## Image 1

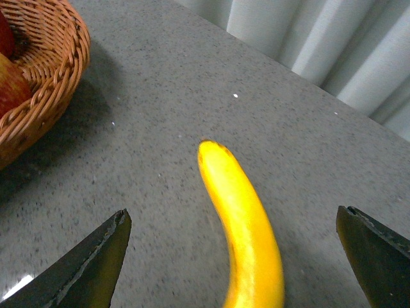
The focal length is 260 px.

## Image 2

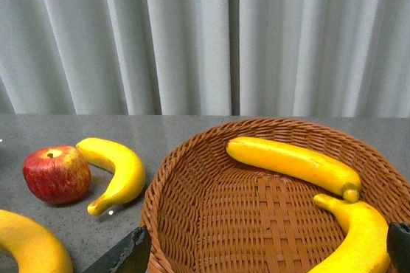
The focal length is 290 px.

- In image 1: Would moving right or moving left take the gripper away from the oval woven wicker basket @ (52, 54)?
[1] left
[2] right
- [2] right
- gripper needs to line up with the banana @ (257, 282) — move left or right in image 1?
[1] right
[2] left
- [1] right
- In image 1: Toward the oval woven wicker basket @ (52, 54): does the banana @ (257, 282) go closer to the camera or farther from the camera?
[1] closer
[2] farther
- [2] farther
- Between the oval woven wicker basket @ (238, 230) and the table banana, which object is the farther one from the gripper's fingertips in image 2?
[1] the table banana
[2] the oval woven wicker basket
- [1] the table banana
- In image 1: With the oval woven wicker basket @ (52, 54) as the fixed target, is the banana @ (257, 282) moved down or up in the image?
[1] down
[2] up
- [2] up
